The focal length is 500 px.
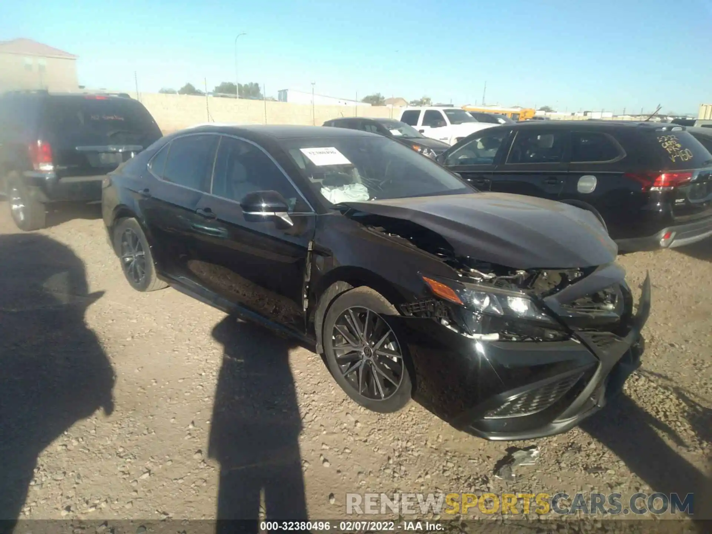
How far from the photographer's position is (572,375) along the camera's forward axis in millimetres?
2322

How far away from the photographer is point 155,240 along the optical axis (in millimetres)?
4480

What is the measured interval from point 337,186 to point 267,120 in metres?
29.6

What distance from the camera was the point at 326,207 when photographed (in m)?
3.20

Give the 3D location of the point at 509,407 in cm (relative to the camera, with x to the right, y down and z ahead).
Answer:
(72, 66, 237)

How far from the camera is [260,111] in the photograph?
32531 mm

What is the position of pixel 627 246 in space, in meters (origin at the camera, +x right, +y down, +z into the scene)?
(2.77, -0.21, 5.15)

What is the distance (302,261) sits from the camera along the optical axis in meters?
3.18

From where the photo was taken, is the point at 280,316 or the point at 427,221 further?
the point at 280,316

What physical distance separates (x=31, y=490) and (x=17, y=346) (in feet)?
5.88

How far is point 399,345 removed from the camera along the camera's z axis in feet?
8.91

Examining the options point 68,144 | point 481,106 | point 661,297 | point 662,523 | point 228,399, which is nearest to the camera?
point 662,523

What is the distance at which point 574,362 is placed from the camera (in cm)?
231

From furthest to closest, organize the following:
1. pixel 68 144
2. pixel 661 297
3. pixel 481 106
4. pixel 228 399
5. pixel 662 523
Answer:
pixel 481 106, pixel 68 144, pixel 661 297, pixel 228 399, pixel 662 523

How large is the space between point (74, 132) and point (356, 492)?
6608 millimetres

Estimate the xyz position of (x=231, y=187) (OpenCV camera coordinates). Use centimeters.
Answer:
(-93, -59, 377)

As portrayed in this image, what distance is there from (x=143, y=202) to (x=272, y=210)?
205 cm

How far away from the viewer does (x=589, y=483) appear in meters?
2.51

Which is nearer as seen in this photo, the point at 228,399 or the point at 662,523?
the point at 662,523

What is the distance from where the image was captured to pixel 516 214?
3.04 m

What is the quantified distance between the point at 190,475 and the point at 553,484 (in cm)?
183

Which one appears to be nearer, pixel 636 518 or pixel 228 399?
pixel 636 518

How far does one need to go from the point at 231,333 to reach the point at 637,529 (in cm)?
298
